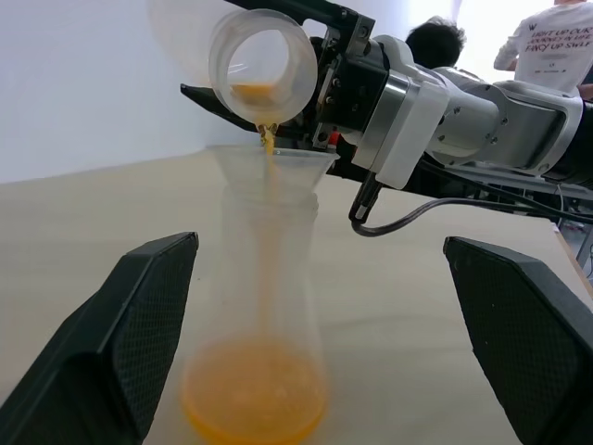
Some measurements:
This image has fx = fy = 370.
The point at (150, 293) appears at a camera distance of 6.9 cm.
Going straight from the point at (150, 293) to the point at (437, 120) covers 15.6 cm.
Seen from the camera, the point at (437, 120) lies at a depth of 17.5 cm.
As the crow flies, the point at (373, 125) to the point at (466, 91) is 7.3 cm.
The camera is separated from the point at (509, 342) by 7.1 cm.
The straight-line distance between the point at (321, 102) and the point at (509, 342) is 14.1 cm.
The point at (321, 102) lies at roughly 18.1 cm from the camera.
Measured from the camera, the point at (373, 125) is 17.8 cm away.
